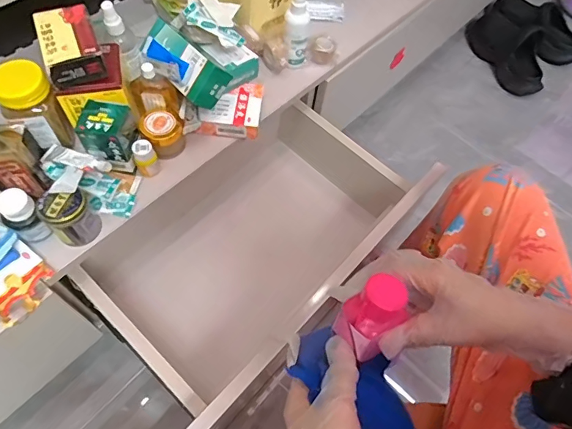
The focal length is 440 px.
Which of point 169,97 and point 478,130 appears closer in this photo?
point 169,97

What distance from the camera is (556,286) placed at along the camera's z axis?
45.6cm

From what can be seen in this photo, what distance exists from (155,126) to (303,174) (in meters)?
0.35

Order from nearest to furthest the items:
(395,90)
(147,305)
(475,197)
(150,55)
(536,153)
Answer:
(475,197) < (150,55) < (147,305) < (536,153) < (395,90)

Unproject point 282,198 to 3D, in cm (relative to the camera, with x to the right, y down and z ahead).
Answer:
(-0.5, -3.1, 81.9)

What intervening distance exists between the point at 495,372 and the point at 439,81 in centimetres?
96.7

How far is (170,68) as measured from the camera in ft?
1.83

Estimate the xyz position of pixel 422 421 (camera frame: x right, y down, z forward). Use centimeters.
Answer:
(15.9, 24.0, 51.4)

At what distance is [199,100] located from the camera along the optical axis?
1.845 ft

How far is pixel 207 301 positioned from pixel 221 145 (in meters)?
0.28

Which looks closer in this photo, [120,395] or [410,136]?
[120,395]

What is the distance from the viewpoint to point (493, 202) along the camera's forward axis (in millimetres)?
499

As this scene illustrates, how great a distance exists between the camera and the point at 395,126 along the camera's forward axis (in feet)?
3.68

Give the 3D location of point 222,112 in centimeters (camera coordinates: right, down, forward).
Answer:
(-8.9, -14.4, 61.5)

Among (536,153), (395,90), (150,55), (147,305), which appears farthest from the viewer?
(395,90)

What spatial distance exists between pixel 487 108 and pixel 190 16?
887 mm

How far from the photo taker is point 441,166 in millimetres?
660

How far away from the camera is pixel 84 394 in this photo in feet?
2.57

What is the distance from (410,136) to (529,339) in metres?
0.84

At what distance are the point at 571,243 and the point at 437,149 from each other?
37.3cm

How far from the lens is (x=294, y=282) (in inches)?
31.90

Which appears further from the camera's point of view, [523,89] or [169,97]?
[523,89]

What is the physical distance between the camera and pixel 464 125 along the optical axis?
1.12 metres
